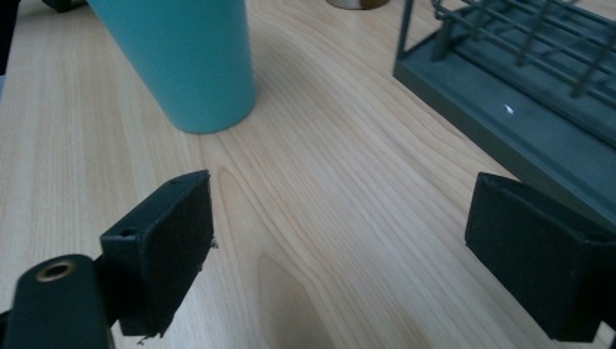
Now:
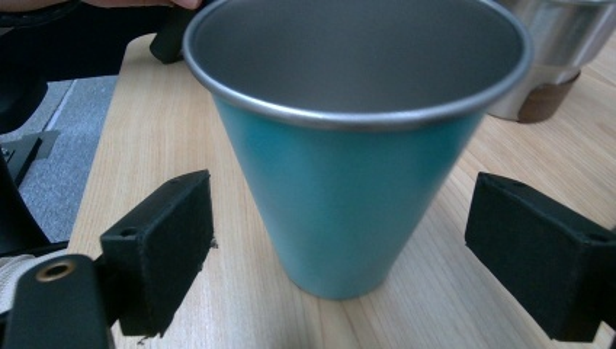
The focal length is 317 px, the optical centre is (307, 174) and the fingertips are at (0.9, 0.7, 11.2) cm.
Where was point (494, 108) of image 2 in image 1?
[344, 2]
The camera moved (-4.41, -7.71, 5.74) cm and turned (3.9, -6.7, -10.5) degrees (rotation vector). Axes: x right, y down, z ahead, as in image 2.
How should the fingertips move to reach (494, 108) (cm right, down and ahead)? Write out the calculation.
Same point in image 1: (344, 2)
Lens distortion: small
Without the rotation = (344, 2) rotated by (-3.9, 6.7, 10.5) degrees = (409, 38)
Parallax in x = 409 - 494 = -85 px
Pixels from centre = 409 - 307 = 102 px
Depth = (focal length × move right - pixels from centre × move ahead) / parallax = (317 × (-4.41) - 102 × 5.74) / (-85) = (-1397.97 - 585.48) / (-85) = -1983.45 / (-85) = 23.3 cm
Right of the camera ≈ 13.9 cm
Down from the camera ≈ -4.9 cm
Offset = (right, down, depth) - fingertips = (13.9, -4.9, 23.3) - (0.9, 0.7, 11.2) = (13.0, -5.6, 12.1) cm
Between the fingers? no
